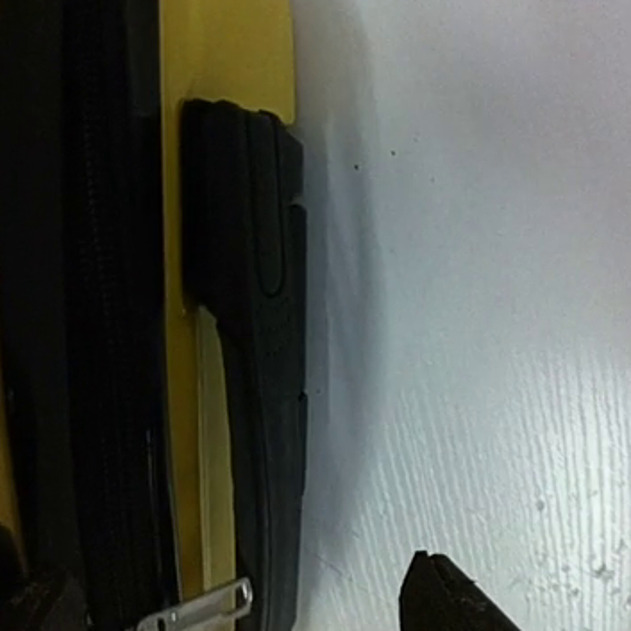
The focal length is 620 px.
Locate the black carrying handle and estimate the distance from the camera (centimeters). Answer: <263, 317>, 16.1 cm
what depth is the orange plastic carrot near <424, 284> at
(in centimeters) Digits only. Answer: orange plastic carrot not visible
